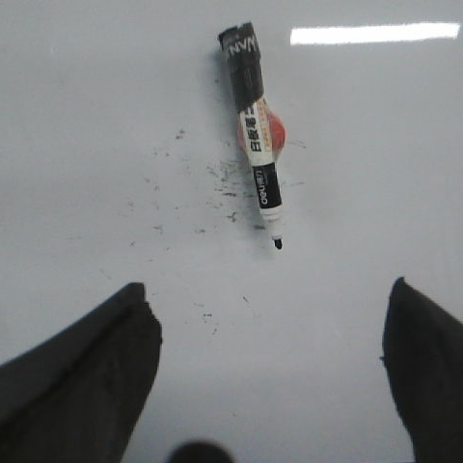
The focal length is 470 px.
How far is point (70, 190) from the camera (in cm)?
31.1
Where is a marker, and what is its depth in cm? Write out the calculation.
Position in the image: (239, 42)
Edge pixels: (230, 27), (282, 206)
Apparent size = √((282 − 230)² + (206 − 27)²) = 186 px
Real size ≈ 10.8 cm
Depth = focal length × real size ÷ apparent size = 470 × 10.8 ÷ 186 = 27.3 cm
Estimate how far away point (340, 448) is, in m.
0.390
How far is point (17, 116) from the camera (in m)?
0.295
